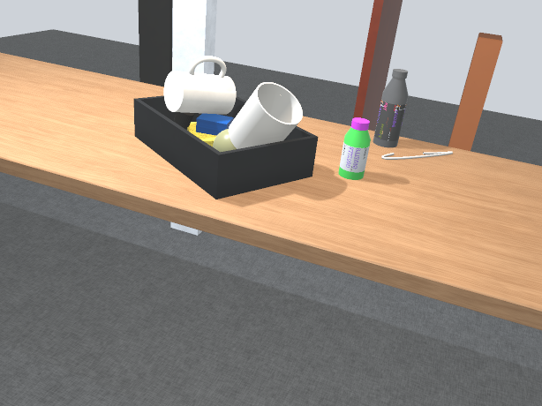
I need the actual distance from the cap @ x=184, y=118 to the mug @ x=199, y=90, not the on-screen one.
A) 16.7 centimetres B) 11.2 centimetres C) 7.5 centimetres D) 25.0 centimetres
C)
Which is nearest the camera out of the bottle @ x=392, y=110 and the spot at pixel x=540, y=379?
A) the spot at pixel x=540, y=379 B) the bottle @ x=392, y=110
B)
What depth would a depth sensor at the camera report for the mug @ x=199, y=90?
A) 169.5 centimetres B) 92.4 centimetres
B)
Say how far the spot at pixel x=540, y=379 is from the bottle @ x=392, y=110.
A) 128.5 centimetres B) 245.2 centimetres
A)
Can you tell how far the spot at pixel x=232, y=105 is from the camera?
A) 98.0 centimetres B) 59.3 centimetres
A)
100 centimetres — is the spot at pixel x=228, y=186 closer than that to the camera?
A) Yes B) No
A)
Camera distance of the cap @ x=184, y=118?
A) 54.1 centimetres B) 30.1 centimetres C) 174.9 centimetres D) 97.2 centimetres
D)
